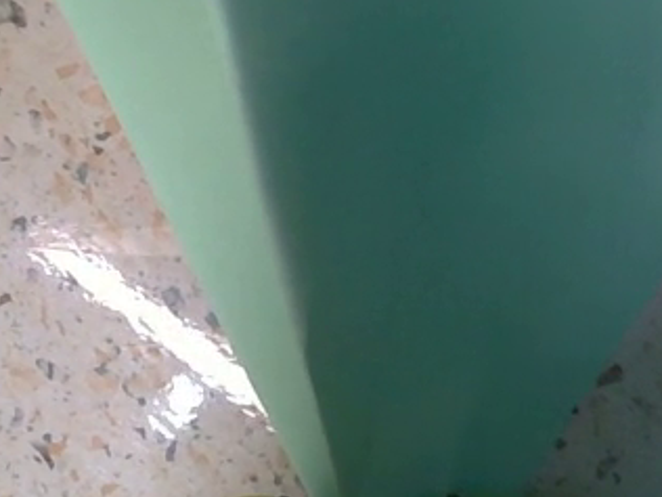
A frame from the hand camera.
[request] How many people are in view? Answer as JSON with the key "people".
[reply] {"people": 0}
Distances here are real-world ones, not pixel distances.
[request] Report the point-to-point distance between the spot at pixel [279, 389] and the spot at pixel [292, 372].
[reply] 3 millimeters
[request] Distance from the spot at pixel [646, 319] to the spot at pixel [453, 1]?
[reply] 39 millimeters
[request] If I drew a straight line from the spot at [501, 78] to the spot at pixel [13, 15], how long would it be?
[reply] 62 millimeters
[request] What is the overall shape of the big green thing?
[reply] Tapered, narrower toward the bottom
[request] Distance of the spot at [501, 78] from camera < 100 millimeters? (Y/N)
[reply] Y
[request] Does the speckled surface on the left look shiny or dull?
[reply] It looks shiny, with a bright patch of light reflecting off it.
